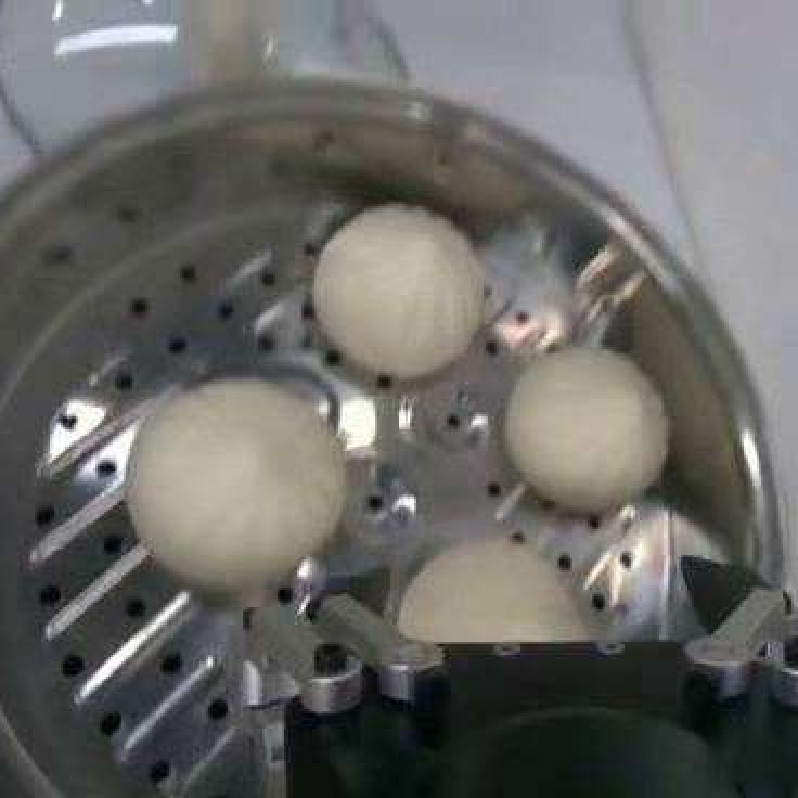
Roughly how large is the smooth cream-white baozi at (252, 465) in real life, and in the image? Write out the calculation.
Actual size ≈ 7.1 cm
Endpoints: (151, 551), (315, 413)
Size in pixels = √((315 − 151)² + (551 − 413)²) = 214 px
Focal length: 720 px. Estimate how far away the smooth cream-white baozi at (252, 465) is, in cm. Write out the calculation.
Distance from the camera = focal length × actual size ÷ size in pixels = 720 × 7.1 ÷ 214 = 23.9 cm
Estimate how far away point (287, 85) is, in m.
0.273
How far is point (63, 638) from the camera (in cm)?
24.1
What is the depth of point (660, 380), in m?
0.324
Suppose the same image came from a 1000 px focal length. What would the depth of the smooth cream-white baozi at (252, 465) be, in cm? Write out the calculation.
Distance from the camera = focal length × actual size ÷ size in pixels = 1000 × 7.1 ÷ 214 = 33.2 cm
